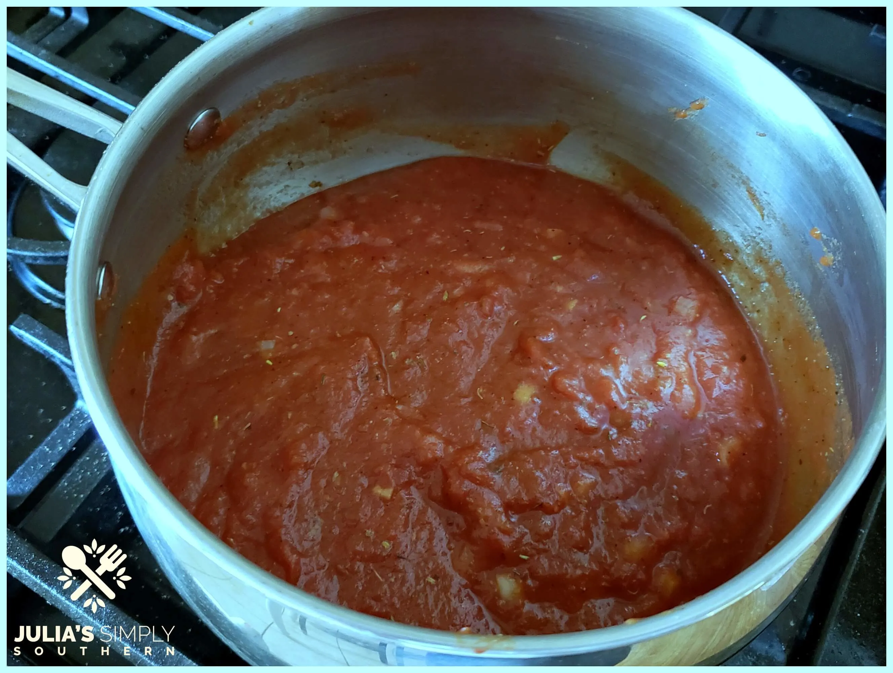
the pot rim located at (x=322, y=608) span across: 6.6 inches
